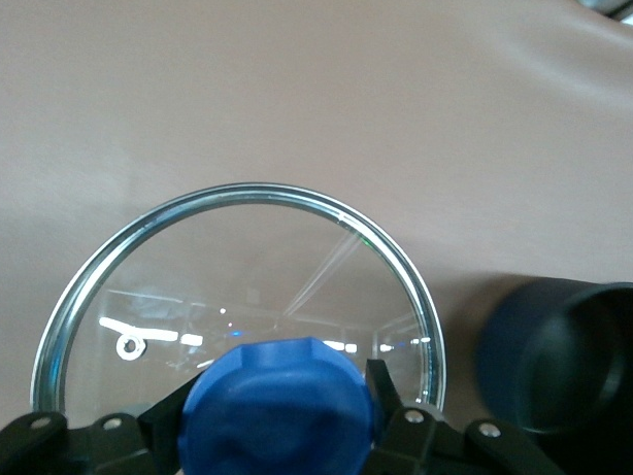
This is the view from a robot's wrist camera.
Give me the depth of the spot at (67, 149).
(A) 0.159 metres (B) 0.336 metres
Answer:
(B)
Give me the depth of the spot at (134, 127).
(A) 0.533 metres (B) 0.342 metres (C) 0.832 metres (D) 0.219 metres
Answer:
(B)
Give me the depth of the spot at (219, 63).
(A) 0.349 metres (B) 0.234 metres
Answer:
(A)
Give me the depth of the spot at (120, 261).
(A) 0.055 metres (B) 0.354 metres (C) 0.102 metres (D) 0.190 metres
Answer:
(D)
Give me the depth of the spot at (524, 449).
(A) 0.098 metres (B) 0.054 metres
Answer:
(A)
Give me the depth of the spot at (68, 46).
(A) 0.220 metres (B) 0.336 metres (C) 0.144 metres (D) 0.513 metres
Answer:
(B)
